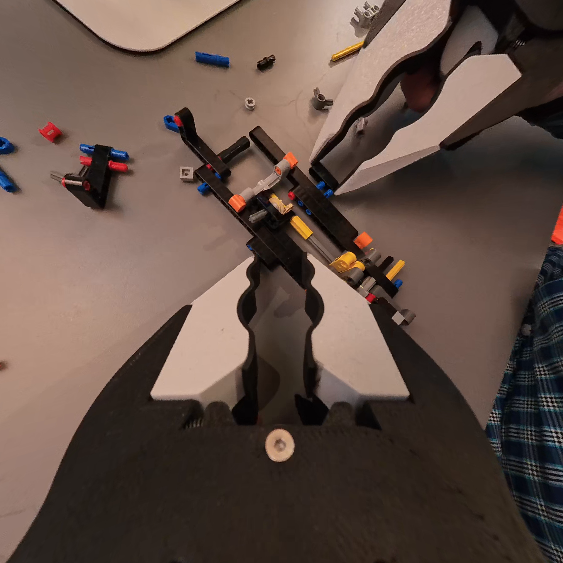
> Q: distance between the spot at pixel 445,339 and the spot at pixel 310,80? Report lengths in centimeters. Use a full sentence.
The direct distance between the spot at pixel 445,339 and the spot at pixel 310,80 works out to 23.4 cm.
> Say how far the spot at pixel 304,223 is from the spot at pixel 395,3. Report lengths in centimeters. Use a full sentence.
The Euclidean distance from the spot at pixel 304,223 to the spot at pixel 395,3 measures 12.1 cm.
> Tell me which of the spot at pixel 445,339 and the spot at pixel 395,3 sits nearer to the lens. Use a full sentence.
Looking at the spot at pixel 445,339 and the spot at pixel 395,3, the camera sits closer to the spot at pixel 395,3.
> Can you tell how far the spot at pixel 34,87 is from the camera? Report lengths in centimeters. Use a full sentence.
From the viewpoint of this photo, the spot at pixel 34,87 is 14.2 cm away.
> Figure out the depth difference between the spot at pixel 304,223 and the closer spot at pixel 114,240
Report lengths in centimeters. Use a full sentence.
Along the optical axis, the spot at pixel 304,223 is offset behind the spot at pixel 114,240 by 3.2 cm.
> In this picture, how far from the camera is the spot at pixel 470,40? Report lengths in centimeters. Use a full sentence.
Along the camera's viewing axis, the spot at pixel 470,40 is 13.1 cm out.
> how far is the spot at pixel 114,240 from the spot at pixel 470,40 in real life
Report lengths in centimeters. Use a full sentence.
The segment joining the spot at pixel 470,40 and the spot at pixel 114,240 has a length of 23.0 cm.
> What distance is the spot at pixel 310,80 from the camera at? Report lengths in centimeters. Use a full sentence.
Measured from the camera, the spot at pixel 310,80 is 19.7 cm away.
